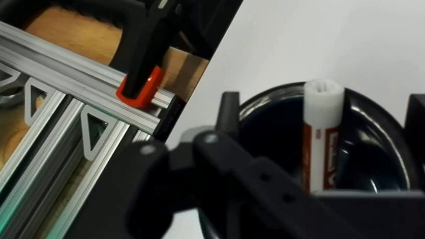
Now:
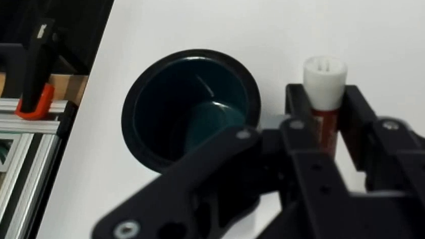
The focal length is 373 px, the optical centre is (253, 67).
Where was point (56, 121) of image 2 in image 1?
[156, 117]
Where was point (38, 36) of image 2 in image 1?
[159, 6]
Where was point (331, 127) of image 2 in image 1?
moved
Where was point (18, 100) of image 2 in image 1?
[123, 78]
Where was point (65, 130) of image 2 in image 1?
[164, 131]
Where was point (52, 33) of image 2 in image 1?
[176, 4]
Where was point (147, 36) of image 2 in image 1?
[288, 33]
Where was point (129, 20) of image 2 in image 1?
[271, 4]
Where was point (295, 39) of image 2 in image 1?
out of view
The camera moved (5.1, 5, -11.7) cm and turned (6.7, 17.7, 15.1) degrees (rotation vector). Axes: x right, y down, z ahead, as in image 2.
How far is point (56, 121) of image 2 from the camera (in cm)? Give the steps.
Match in image 1: (156, 117)
Lens distortion: small
Corrected for the turn = (156, 117) rotated by (-6.7, -17.7, -15.1) degrees = (40, 217)
Shift in y = 217 − 121 = 96 px
Pixels from centre = 217 − 67 = 150 px
Depth = (focal length × move down − pixels from centre × move ahead) ÷ shift = (373 × 5 − 150 × (-11.7)) ÷ 96 = (1865 − (-1755)) ÷ 96 = 3620 ÷ 96 = 37.7 cm
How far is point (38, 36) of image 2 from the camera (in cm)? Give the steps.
Match in image 1: (159, 6)
Lens distortion: small
Corrected for the turn = (159, 6) rotated by (-6.7, -17.7, -15.1) degrees = (15, 91)
Shift in y = 91 − 36 = 55 px
Pixels from centre = 91 − 67 = 24 px
Depth = (focal length × move down − pixels from centre × move ahead) ÷ shift = (373 × 5 − 24 × (-11.7)) ÷ 55 = (1865 − (-280.8)) ÷ 55 = 2145.8 ÷ 55 = 39.0 cm
